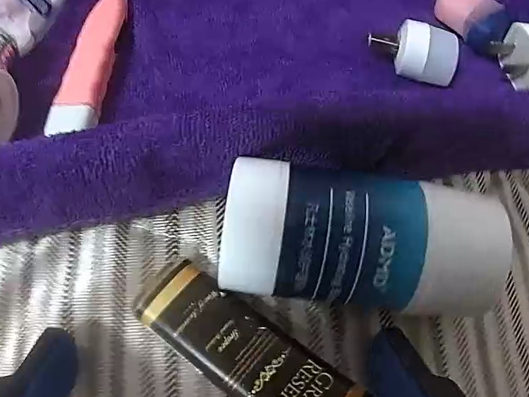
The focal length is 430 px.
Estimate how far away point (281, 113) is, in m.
0.106
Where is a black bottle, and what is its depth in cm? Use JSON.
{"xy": [270, 370], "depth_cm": 10.4}
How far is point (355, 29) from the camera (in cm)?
16.7
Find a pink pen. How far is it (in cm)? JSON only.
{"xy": [89, 60], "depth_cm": 14.6}
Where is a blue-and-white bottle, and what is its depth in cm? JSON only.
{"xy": [369, 243], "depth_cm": 9.5}
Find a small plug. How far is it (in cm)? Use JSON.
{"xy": [425, 53], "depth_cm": 13.8}
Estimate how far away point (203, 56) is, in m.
0.159
